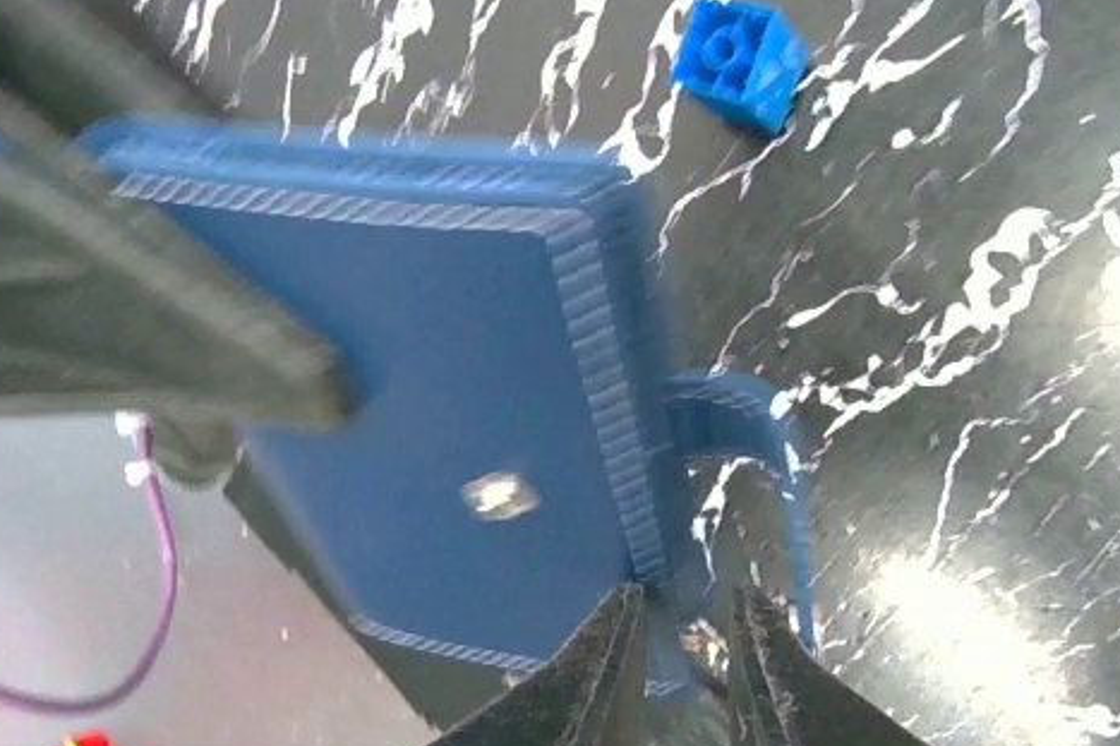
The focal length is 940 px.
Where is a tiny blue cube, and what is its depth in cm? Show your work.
Pixel: (739, 58)
Edge pixels: (679, 41), (799, 81)
Span in the image = √((799 − 679)² + (81 − 41)²) = 126 px
Physical span ≈ 4.8 cm
Depth = focal length × physical span / span in the image = 940 × 4.8 / 126 = 35.8 cm
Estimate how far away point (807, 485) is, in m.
0.368
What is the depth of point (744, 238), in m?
0.376
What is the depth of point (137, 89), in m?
0.125
